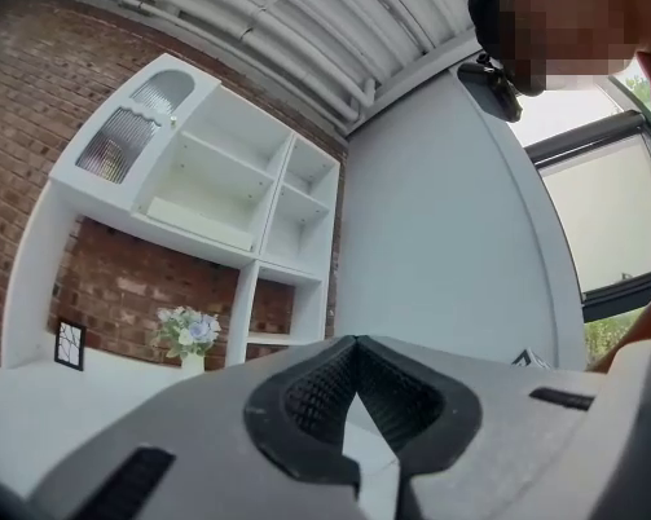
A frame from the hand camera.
Tell me how far it is between the point at [210, 246] and the point at [324, 101]. Answer in metres. Number only.
1.385
Tell me how far it is between the point at [201, 236] and the point at [498, 181]. Answer in metres. Number only.
1.150
Tell me how far it is between the point at [259, 320] and the point at [410, 308]. Answer in metres. Number only.
0.717
Which object, the point at [498, 181] or the point at [324, 101], has more distance to the camera?
point at [324, 101]
Which one's nearer, the point at [210, 246] or the point at [259, 320]?
point at [210, 246]
please estimate depth for the point at [410, 308]
Answer in metres. Number only.
0.833
